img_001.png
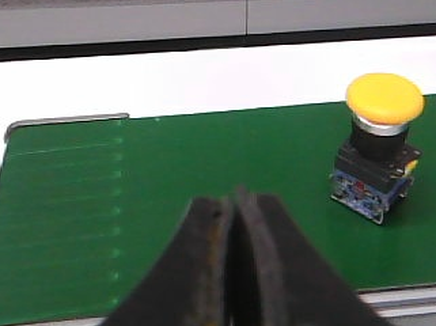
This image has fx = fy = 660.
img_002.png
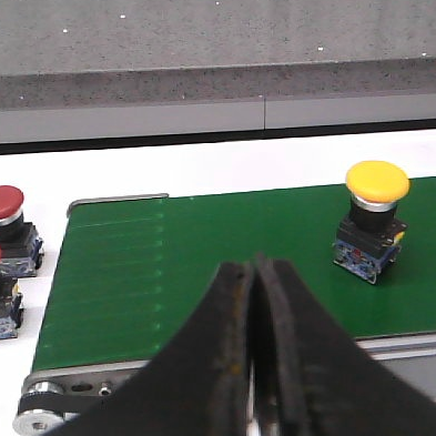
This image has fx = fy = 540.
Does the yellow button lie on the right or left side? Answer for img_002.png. right
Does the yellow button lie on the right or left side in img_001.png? right
